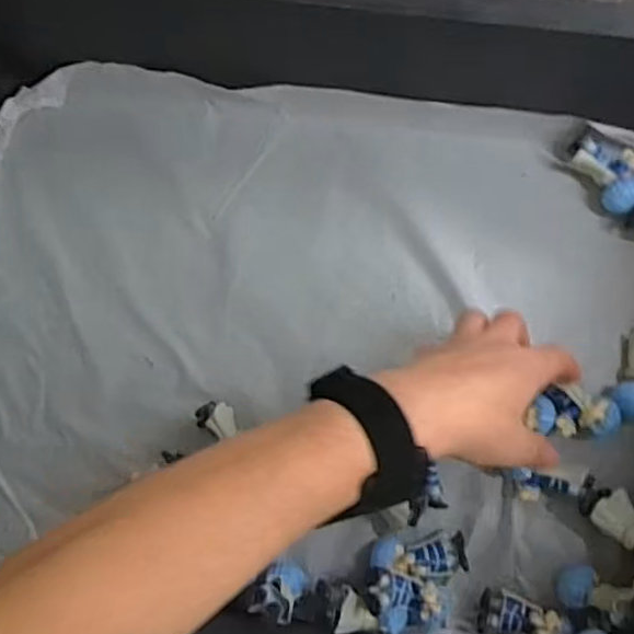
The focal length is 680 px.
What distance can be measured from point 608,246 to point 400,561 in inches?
10.34

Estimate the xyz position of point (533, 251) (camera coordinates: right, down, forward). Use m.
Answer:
(0.155, -0.045, 0.484)

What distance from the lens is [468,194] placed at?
0.492 m

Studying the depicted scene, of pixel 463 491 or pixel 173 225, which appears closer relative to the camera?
pixel 463 491

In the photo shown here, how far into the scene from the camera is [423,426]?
0.965 feet

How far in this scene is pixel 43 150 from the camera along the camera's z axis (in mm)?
540

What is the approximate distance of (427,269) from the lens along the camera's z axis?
1.572ft

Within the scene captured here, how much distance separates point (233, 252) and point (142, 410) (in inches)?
5.03

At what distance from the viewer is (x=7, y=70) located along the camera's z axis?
54.4 cm

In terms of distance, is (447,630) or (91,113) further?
(91,113)

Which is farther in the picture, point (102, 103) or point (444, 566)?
point (102, 103)

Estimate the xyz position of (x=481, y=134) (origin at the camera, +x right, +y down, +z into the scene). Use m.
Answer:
(0.120, -0.130, 0.505)

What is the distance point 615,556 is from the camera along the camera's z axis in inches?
16.68

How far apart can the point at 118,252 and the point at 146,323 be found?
0.186ft

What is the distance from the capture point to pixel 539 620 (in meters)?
0.399

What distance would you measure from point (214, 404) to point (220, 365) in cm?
3.6

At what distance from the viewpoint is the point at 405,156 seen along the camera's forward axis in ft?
1.645

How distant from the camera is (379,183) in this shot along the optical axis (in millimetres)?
497

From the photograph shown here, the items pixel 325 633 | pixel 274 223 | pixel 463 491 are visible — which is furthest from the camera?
pixel 274 223

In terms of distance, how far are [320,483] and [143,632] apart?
0.085m

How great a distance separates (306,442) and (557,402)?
0.226 m

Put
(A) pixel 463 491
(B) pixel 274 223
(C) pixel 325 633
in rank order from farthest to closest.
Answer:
(B) pixel 274 223 → (A) pixel 463 491 → (C) pixel 325 633

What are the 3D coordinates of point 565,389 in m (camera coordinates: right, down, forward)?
(0.161, 0.048, 0.430)
